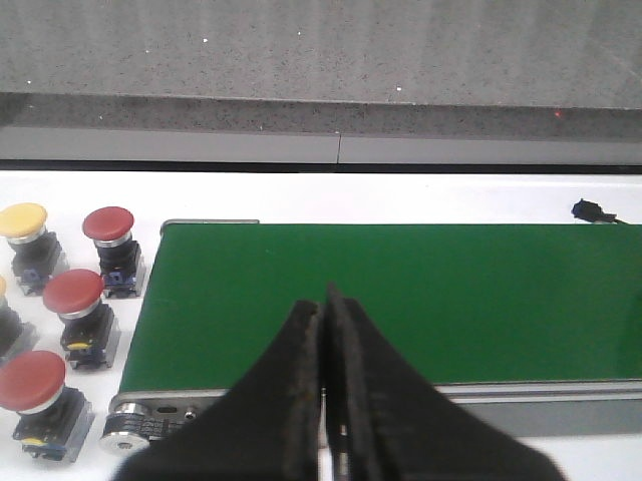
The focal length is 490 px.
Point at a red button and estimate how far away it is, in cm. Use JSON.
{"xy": [32, 376], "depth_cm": 29.4}
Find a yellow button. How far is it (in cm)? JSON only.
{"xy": [21, 219], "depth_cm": 39.0}
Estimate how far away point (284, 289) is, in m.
0.357
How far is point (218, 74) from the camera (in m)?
0.551
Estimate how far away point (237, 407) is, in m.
0.070
